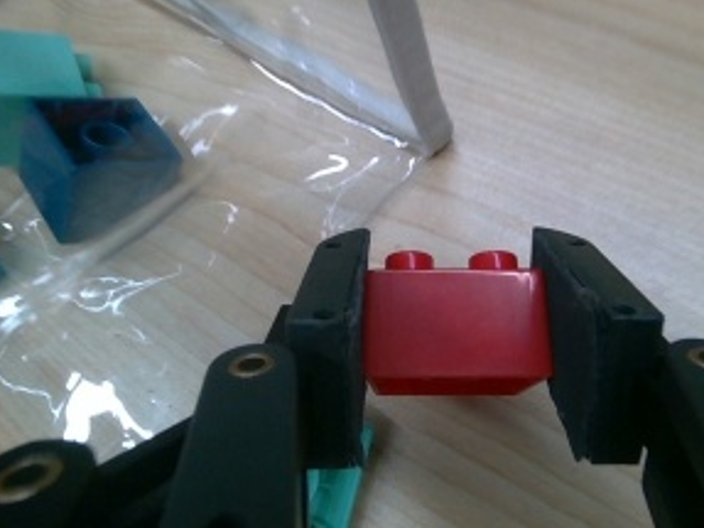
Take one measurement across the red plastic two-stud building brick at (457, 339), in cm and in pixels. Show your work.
True span ~ 2.1 cm
Endpoints: (457, 268), (457, 394)
Apparent span = 394 - 268 = 126 px
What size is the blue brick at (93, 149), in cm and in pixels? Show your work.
True span ~ 3.9 cm
Endpoints: (30, 191), (147, 114)
Apparent span = sqrt((147 - 30)**2 + (191 - 114)**2) = 140 px
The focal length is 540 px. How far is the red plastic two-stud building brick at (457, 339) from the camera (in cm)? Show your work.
Distance from the camera = focal length * true span / apparent span = 540 * 2.1 / 126 = 9.0 cm
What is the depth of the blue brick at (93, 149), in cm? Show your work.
Distance from the camera = focal length * true span / apparent span = 540 * 3.9 / 140 = 15.0 cm
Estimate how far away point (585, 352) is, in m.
0.074
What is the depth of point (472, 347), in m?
0.085
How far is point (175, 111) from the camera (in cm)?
18.0
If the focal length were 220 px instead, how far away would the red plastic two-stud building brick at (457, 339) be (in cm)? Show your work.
Distance from the camera = focal length * true span / apparent span = 220 * 2.1 / 126 = 3.7 cm
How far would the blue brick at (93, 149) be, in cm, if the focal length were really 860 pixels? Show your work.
Distance from the camera = focal length * true span / apparent span = 860 * 3.9 / 140 = 24.0 cm
